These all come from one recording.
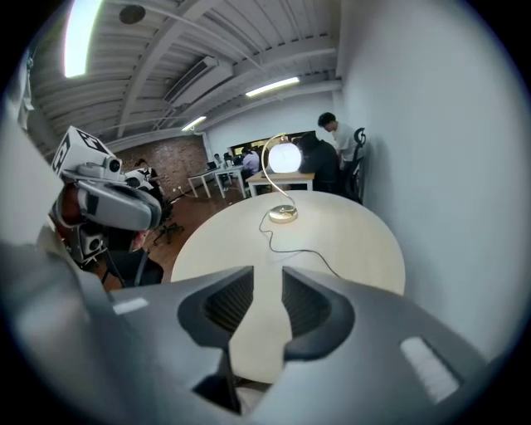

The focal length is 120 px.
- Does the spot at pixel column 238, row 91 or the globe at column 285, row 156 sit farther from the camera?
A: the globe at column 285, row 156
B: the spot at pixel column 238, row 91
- B
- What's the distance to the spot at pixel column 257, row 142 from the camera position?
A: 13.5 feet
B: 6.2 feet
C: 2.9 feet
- A
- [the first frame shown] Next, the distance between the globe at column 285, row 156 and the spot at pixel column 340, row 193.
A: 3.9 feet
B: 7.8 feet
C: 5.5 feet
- A
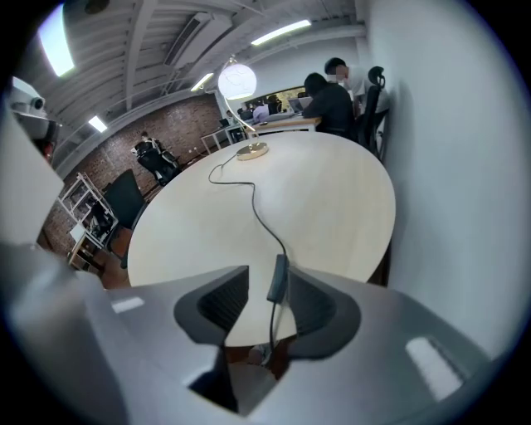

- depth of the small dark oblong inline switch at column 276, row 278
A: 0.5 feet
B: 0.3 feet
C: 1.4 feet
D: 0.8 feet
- A
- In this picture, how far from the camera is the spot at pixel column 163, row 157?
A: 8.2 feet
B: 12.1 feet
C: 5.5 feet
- C
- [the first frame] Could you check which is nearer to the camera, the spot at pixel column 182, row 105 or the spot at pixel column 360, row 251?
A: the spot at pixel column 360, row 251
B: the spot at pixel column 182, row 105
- A
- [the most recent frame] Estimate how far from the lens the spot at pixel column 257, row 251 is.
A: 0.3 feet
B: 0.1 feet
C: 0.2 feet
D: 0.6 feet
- D
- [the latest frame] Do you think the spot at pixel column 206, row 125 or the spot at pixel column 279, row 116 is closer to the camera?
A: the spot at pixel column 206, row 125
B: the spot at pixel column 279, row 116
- B
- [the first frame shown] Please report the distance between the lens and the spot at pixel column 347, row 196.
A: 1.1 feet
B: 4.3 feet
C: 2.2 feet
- B
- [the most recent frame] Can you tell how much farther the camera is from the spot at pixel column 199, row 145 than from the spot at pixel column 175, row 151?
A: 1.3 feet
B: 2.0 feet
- B
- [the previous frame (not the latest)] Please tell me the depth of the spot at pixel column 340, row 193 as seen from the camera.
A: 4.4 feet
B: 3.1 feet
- A
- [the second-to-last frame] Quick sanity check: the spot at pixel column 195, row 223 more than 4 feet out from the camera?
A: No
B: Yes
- B
